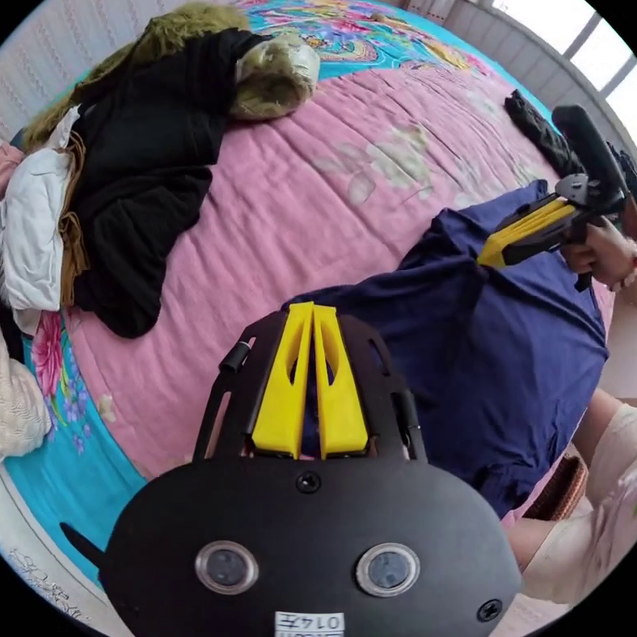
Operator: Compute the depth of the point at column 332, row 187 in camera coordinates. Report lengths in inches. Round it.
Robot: Approx. 9 inches.
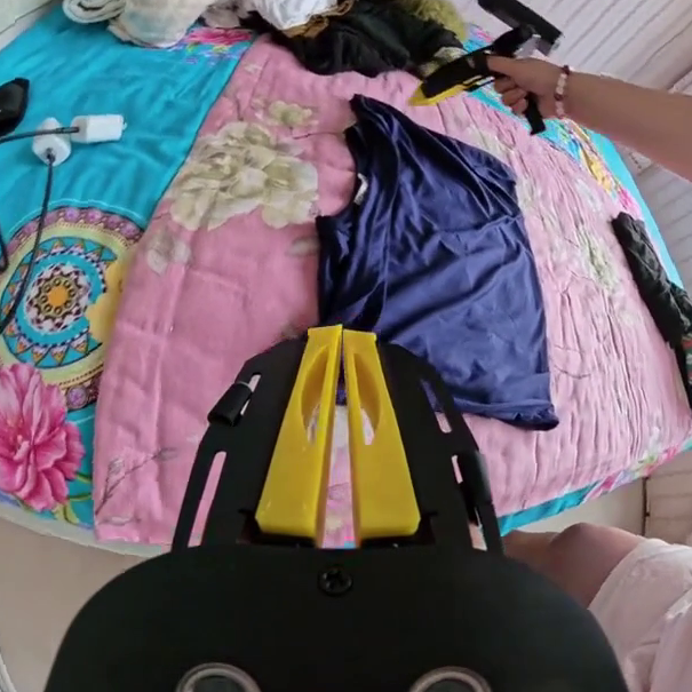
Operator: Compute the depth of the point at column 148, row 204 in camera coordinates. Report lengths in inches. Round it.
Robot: Approx. 10 inches.
